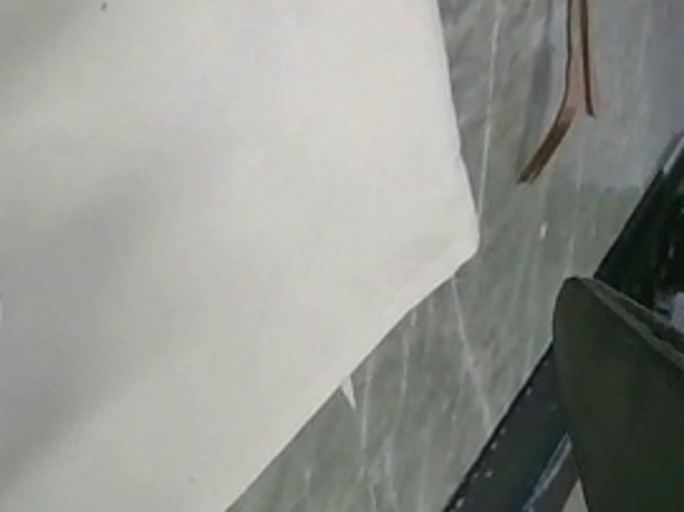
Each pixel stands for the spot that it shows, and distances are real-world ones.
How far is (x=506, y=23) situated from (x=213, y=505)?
0.229m

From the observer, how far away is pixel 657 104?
62.7cm

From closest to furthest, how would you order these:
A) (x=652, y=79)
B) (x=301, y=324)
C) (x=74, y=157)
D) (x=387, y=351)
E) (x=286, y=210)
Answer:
(x=74, y=157), (x=286, y=210), (x=301, y=324), (x=387, y=351), (x=652, y=79)

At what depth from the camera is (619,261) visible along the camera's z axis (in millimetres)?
605

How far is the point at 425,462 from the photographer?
0.421 m

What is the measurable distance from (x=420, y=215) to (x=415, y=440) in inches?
3.78

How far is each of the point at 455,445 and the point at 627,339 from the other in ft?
1.092

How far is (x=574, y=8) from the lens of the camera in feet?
1.523

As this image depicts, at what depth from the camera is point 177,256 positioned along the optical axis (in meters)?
0.251

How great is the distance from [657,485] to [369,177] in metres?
0.229

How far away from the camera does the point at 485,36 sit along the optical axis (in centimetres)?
39.3

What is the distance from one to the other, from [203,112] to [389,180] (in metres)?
0.108

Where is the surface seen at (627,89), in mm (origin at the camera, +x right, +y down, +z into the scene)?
(164, -96, 567)

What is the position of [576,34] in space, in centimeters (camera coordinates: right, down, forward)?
(11.4, -10.8, 47.8)

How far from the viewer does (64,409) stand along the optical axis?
8.98 inches

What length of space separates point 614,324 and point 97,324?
0.460 ft

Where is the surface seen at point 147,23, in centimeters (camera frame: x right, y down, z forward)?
(-4.6, -5.5, 22.7)

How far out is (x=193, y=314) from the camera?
261 millimetres

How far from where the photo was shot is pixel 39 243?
8.33 inches

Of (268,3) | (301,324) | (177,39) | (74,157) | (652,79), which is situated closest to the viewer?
(74,157)

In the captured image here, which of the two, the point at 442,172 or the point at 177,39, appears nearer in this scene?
the point at 177,39

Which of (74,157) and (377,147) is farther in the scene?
(377,147)

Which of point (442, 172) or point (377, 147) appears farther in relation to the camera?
point (442, 172)
